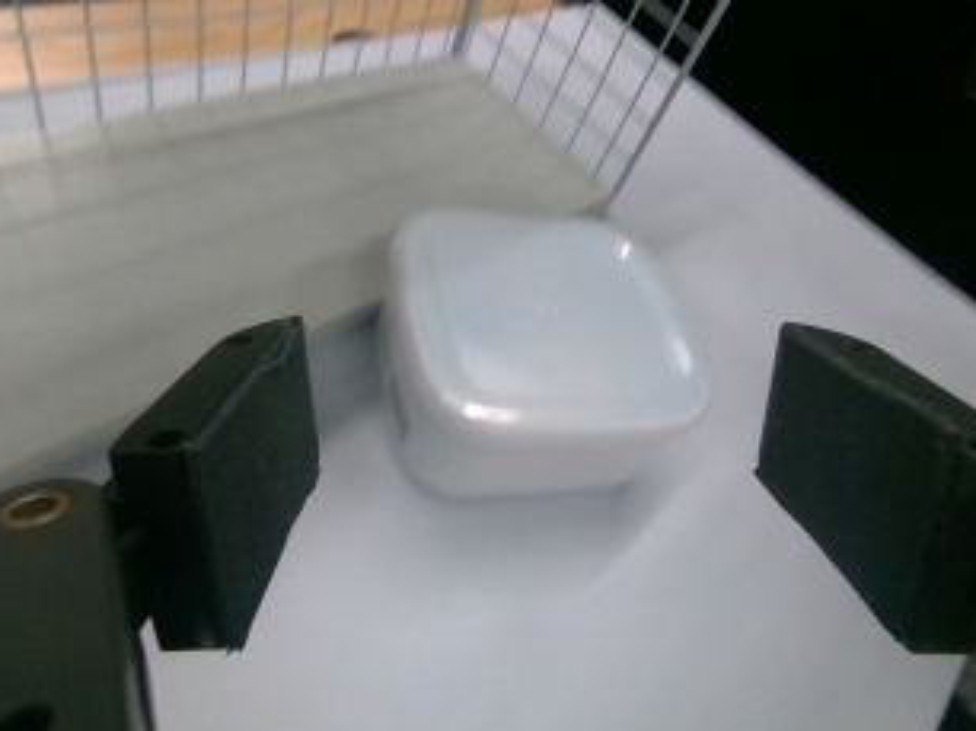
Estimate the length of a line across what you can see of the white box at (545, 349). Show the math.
Real span: about 11.9 cm
Opposite edges: (545, 218), (545, 489)
Span in pixels = 489 - 218 = 271 px
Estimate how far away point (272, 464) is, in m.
0.093
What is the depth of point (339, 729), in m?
0.222
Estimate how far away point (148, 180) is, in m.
0.311
